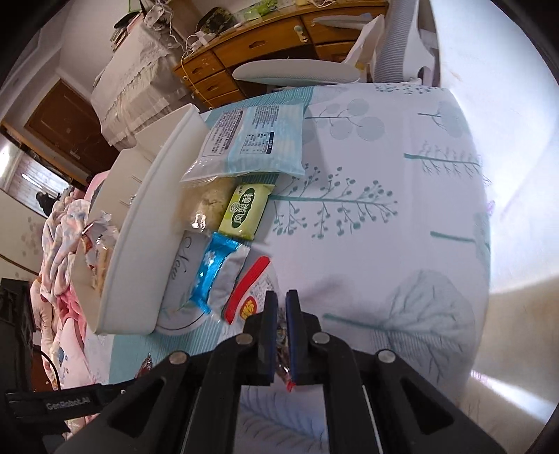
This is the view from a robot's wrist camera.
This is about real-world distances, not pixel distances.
The Euclidean distance from pixel (132,220) to pixel (214,117) measures 28.6 centimetres.
Judging by eye, pixel (172,220) is 23.7 centimetres from the camera.
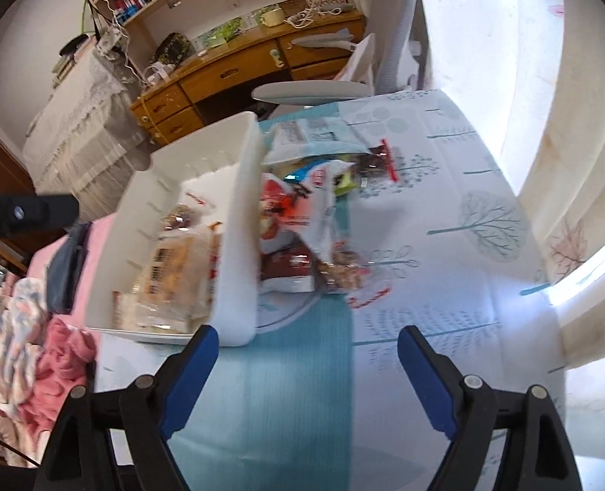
The Euclidean distance from pixel (435,57) to pixel (150,207) measures 59.7 centimetres.
Judging by eye, pixel (150,207) is 41.6 centimetres from the camera.
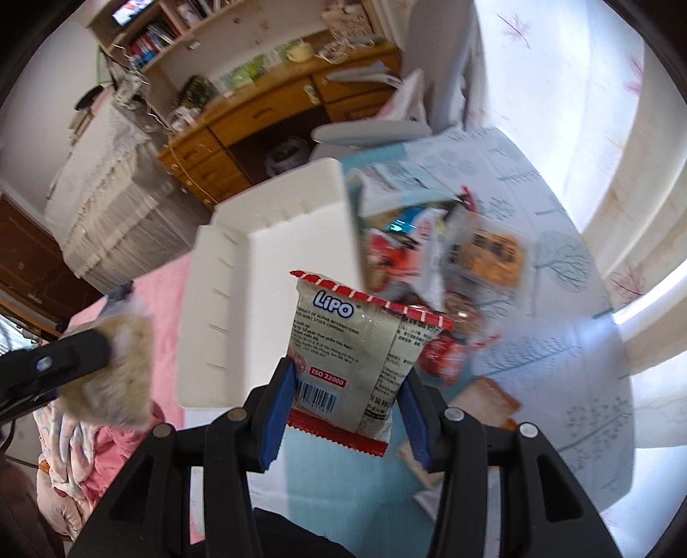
The Euclidean distance from pixel (458,427) to pixel (229,445) measures 6.8 centimetres.
Judging by eye, pixel (507,384) is 23.6 centimetres from the camera.
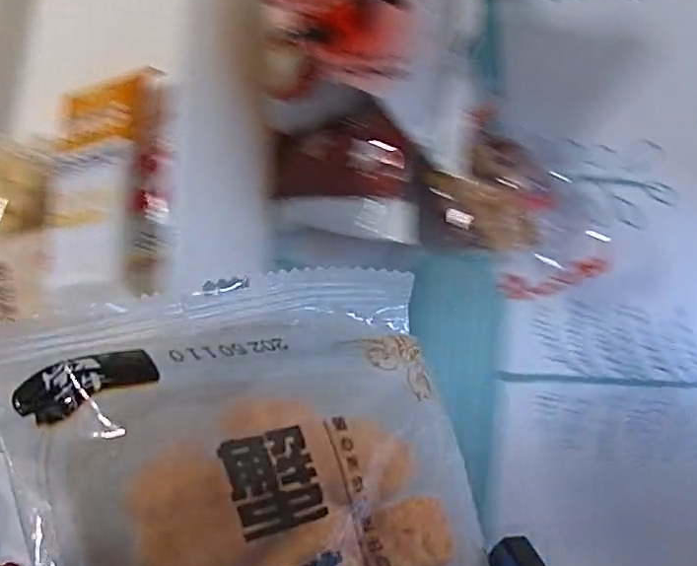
The Euclidean distance from pixel (333,371) to pixel (163,381) measures 3.3 centimetres.
Judging by eye, pixel (421,323) is 25.0 centimetres from the camera.
